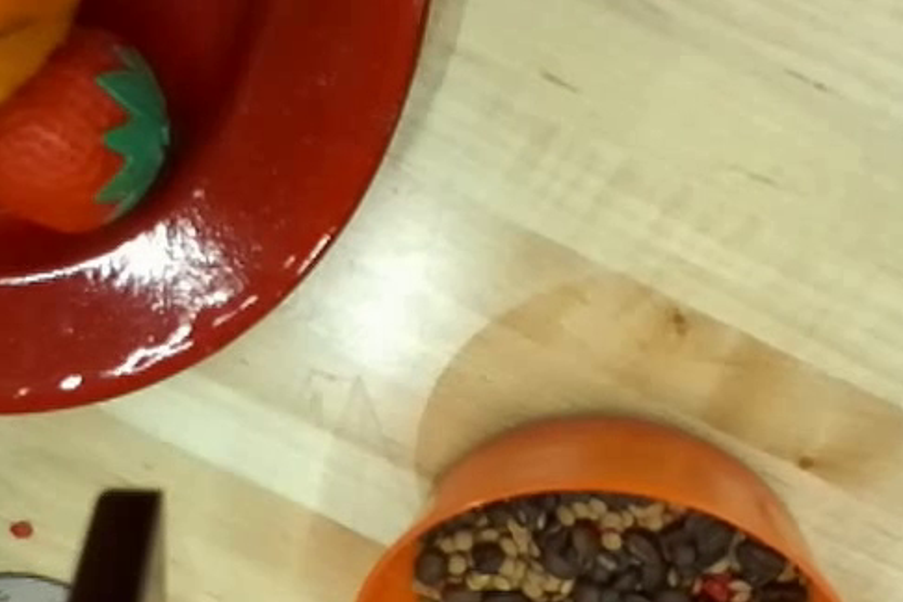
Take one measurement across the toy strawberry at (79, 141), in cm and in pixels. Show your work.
Real span ≈ 4.4 cm
Opposite edges: (1, 211), (155, 74)
Span in the image = √((155 - 1)² + (211 - 74)²) = 206 px
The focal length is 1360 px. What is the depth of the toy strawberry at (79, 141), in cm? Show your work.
Depth = focal length · real span / span in the image = 1360 · 4.4 / 206 = 29.0 cm
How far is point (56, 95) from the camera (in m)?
0.273
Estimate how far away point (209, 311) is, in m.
0.316
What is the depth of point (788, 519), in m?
0.315
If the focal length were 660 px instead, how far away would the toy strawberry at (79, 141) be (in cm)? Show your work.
Depth = focal length · real span / span in the image = 660 · 4.4 / 206 = 14.1 cm
